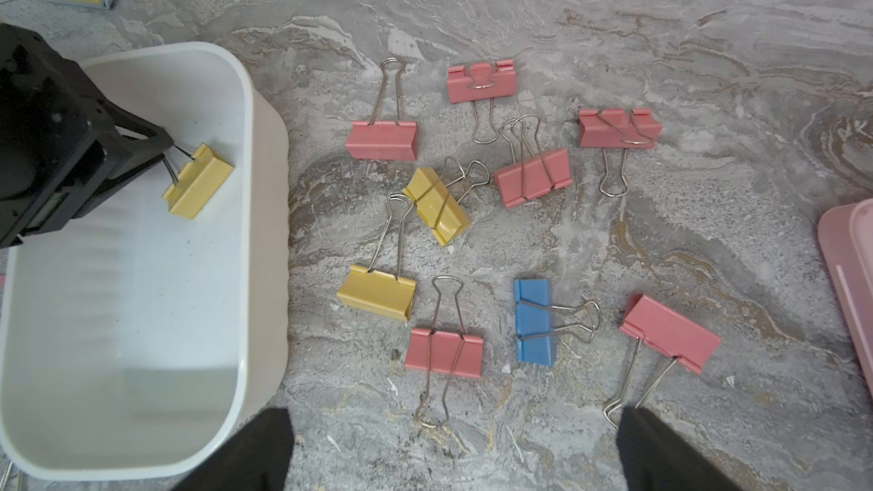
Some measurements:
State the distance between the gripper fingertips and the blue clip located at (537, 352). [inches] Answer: 5.9
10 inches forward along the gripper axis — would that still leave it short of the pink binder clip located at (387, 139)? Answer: no
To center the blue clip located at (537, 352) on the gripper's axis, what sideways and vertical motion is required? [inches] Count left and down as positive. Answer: (-2.0, 3.4)
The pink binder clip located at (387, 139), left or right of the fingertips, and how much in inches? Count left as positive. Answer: 2.1
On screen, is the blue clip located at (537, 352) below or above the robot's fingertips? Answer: above
